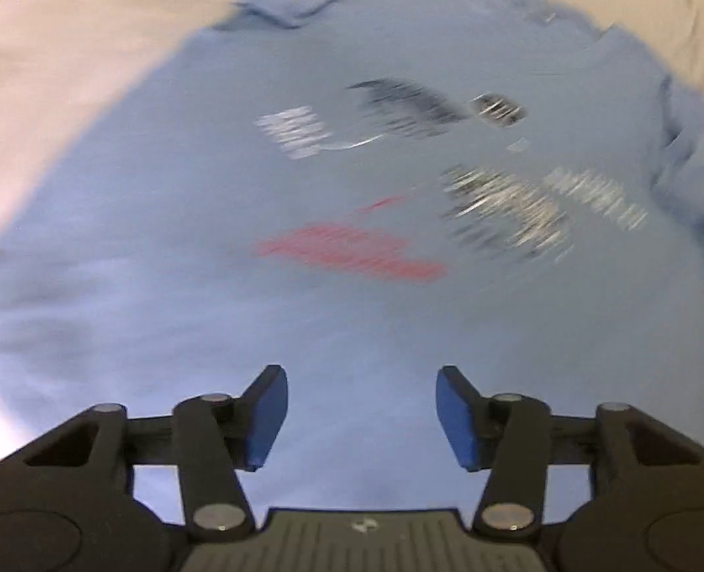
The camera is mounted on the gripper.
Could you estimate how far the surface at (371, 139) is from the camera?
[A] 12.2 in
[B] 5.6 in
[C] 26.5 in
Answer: [A] 12.2 in
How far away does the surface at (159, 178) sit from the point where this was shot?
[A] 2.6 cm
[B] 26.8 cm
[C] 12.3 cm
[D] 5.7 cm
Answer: [B] 26.8 cm
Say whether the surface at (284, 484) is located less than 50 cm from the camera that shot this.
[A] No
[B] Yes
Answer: [B] Yes
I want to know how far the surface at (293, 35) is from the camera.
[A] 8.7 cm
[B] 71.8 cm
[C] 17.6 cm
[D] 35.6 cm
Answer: [D] 35.6 cm
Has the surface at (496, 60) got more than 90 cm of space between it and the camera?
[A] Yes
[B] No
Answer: [B] No
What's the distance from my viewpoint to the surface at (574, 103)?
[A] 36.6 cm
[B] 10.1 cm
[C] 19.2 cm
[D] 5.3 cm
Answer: [A] 36.6 cm
